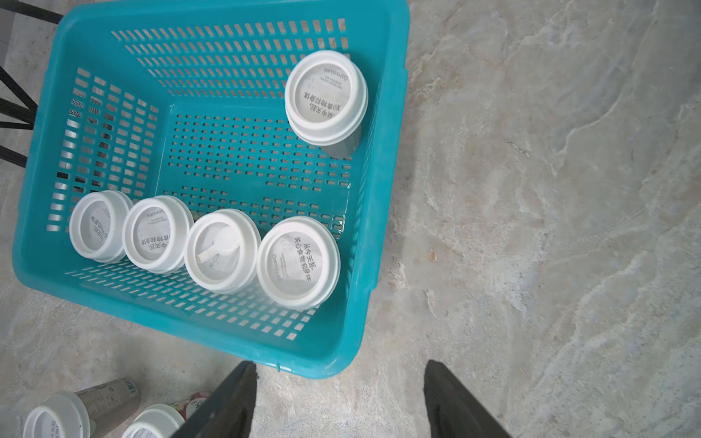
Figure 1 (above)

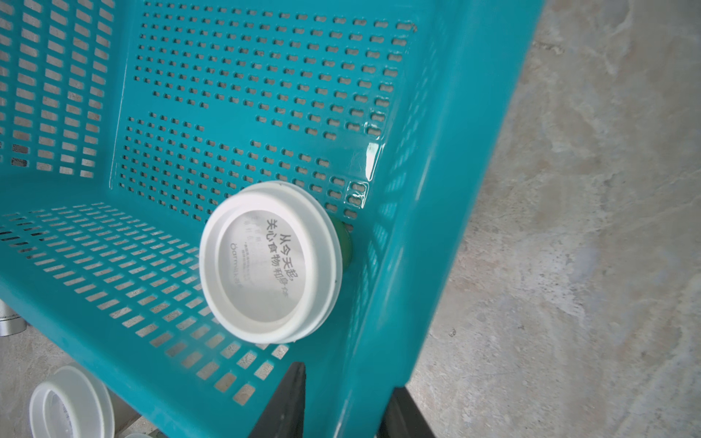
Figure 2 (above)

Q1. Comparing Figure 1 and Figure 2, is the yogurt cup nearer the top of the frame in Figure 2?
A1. no

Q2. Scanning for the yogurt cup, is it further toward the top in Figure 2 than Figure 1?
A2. no

